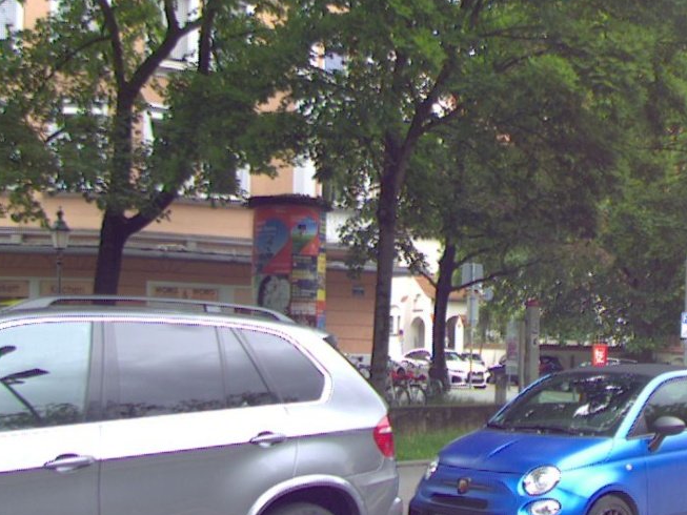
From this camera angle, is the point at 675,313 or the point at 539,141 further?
the point at 675,313

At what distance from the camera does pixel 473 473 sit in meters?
7.26

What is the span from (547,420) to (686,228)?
11.3 m

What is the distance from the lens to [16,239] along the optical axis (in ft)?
95.8

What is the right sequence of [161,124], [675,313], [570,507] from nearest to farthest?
[570,507] < [161,124] < [675,313]

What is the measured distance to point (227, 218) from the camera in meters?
30.7

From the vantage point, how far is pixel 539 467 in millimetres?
7034

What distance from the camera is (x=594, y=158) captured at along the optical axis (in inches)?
498

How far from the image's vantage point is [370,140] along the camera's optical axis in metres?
15.9

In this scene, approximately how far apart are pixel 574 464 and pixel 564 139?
624cm

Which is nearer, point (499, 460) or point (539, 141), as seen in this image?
point (499, 460)

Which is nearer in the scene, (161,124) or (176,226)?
(161,124)

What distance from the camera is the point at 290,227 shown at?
62.3 feet

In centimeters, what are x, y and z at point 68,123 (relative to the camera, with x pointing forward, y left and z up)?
(2024, 514, 238)

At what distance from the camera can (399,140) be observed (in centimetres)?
1480

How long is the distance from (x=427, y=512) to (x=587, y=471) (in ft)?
4.00

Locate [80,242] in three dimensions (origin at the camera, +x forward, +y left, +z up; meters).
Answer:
(29.16, 7.16, 0.36)

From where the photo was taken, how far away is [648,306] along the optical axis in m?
46.4

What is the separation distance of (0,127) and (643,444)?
14.6 meters

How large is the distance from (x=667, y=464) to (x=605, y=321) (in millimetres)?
50615

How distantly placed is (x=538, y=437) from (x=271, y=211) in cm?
1209

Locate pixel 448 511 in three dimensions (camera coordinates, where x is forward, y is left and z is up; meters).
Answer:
(7.31, -0.75, -1.74)

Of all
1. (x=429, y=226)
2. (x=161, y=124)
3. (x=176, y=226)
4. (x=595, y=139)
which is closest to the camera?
(x=595, y=139)
